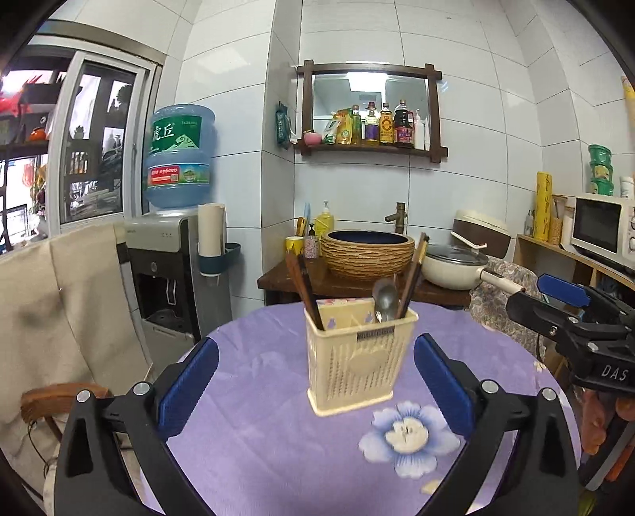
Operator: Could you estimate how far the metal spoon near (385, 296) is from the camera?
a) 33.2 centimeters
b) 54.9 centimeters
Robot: a
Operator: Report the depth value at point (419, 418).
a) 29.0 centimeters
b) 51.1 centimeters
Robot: a
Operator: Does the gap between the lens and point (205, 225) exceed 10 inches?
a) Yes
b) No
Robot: a
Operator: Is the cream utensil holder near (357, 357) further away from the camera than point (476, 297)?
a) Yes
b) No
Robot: b
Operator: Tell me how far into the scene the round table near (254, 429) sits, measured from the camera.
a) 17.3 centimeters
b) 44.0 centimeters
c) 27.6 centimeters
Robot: c
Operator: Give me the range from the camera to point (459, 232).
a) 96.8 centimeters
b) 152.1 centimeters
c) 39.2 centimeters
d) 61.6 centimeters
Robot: a
